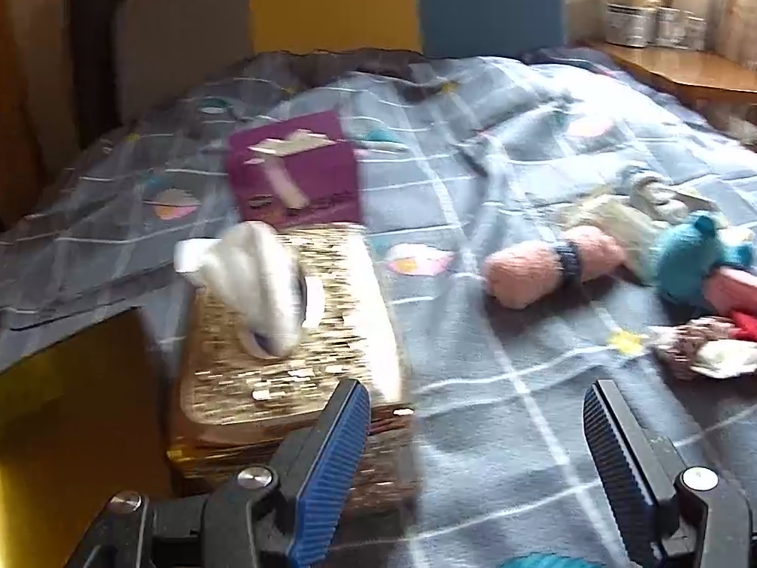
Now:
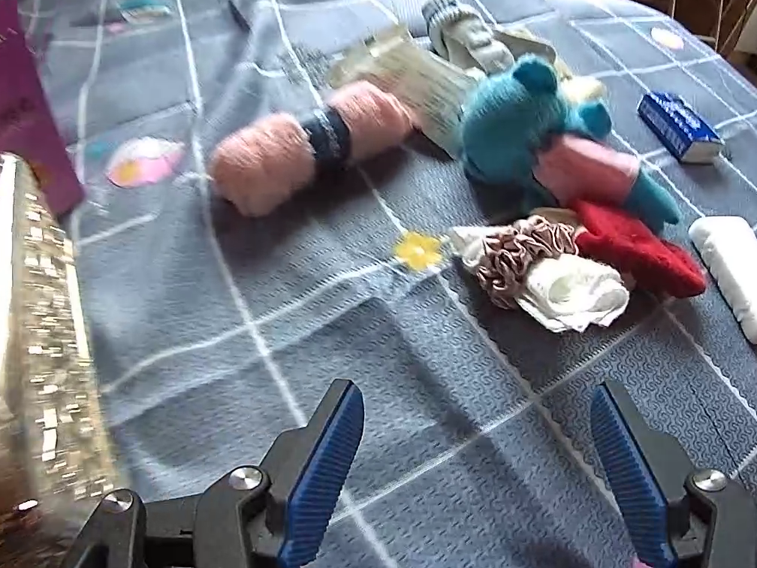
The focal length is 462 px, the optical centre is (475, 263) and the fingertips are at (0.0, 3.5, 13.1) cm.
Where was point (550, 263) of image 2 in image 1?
[713, 343]
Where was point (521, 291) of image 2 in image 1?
[696, 361]
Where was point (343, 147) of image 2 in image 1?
[578, 268]
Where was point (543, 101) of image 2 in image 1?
[710, 242]
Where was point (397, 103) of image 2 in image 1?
[612, 242]
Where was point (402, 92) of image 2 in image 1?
[613, 235]
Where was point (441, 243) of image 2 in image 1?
[642, 338]
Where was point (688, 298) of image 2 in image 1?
out of view
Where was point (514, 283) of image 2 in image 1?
[690, 355]
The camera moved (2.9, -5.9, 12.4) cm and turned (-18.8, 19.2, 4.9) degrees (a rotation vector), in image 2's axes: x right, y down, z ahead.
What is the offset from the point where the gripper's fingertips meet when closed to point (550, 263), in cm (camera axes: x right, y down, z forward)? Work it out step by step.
Match in image 1: (713, 343)
Lens distortion: too large to triangulate
Depth by eye ≈ 21.4 cm
Right of the camera = (x - centre x) · depth / focal length = (550 - 475) · 21.4 / 462 = 3.5 cm
Down from the camera = (y - centre y) · depth / focal length = (263 - 263) · 21.4 / 462 = 0.0 cm
From the fingertips = (right, down, depth) - fingertips = (3.5, 0.0, 21.4) - (0.0, 3.5, 13.1) = (3.5, -3.5, 8.3) cm
Between the fingers? no
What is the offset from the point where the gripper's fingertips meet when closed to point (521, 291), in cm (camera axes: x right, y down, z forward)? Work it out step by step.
Match in image 1: (696, 361)
Lens distortion: too large to triangulate
Depth by eye ≈ 21.8 cm
Right of the camera = (x - centre x) · depth / focal length = (521 - 475) · 21.8 / 462 = 2.2 cm
Down from the camera = (y - centre y) · depth / focal length = (291 - 263) · 21.8 / 462 = 1.3 cm
From the fingertips = (right, down, depth) - fingertips = (2.2, 1.3, 21.8) - (0.0, 3.5, 13.1) = (2.2, -2.2, 8.7) cm
Between the fingers? no
